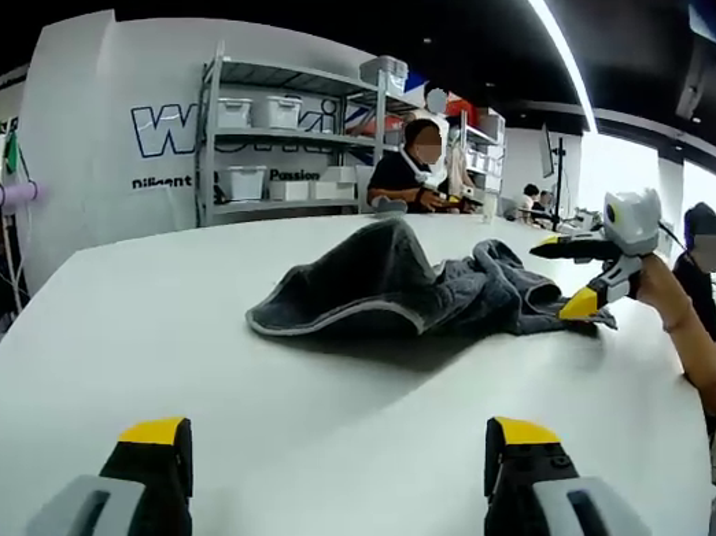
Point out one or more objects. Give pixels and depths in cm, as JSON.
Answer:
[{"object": "white table", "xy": [329, 413], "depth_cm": 18.0}, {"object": "grey towel", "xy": [399, 285], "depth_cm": 23.1}]

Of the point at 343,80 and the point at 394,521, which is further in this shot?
the point at 343,80

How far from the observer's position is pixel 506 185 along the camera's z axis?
5.859 meters

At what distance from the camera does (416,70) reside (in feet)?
12.449

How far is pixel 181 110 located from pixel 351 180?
183.0cm

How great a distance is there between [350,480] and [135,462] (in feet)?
0.379

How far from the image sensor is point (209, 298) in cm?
34.6

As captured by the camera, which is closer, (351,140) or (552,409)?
(552,409)

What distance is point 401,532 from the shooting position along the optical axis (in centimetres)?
9.6

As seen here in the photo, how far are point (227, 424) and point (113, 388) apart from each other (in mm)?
116

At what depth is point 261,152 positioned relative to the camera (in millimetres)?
2748

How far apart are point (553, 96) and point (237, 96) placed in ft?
17.315

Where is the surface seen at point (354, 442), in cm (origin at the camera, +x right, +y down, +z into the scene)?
(-0.2, 10.7, 15.7)

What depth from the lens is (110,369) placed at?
17.9 centimetres

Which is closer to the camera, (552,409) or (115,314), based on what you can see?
(552,409)

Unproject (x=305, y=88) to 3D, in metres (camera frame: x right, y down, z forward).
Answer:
(-0.559, -1.981, 2.705)

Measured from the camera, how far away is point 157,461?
0.058 m

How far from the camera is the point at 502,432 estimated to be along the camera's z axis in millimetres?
86
